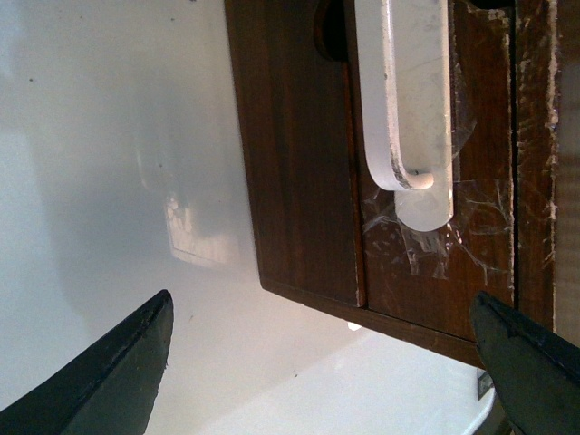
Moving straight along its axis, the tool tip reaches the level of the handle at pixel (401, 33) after 105 millimeters.
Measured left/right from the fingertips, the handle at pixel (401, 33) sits 42 millimeters to the right.
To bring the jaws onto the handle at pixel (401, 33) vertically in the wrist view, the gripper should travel 62 millimeters up.
